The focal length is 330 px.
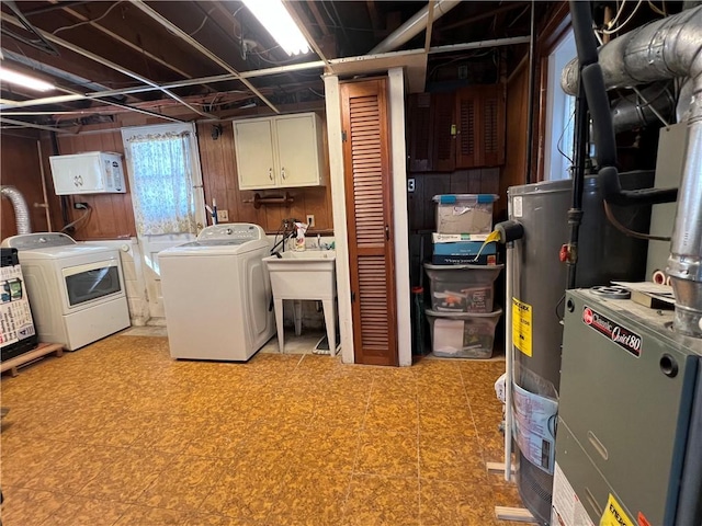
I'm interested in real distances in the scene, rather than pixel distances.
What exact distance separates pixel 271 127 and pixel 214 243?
1.24 meters

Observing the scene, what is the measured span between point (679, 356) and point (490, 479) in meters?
1.33

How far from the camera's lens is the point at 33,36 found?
7.30 feet

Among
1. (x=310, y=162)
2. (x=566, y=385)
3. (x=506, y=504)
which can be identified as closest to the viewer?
(x=566, y=385)

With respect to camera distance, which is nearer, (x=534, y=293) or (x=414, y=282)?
(x=534, y=293)

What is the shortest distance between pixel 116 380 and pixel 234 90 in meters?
2.88

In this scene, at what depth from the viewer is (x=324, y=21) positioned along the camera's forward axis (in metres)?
2.33

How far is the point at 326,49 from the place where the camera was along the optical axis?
2451mm

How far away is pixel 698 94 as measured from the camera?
0.69 metres

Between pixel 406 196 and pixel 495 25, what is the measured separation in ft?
4.94

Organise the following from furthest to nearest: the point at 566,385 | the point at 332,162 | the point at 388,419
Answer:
the point at 332,162, the point at 388,419, the point at 566,385

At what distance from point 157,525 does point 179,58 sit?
3.32 metres

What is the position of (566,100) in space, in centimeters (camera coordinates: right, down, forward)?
(129, -98, 200)

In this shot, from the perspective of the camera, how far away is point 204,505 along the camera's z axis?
1.51 meters

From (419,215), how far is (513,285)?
196 cm

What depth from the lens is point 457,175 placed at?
10.2 feet

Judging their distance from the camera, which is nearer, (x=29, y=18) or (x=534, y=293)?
(x=534, y=293)

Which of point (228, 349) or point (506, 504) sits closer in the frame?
point (506, 504)

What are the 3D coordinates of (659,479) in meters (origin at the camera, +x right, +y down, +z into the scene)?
(0.58, 0.40, 0.62)

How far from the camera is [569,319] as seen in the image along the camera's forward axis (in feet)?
3.12

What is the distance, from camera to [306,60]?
2.99m

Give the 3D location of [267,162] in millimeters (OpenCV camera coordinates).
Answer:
(-813, -973, 3227)

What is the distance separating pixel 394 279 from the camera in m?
2.59
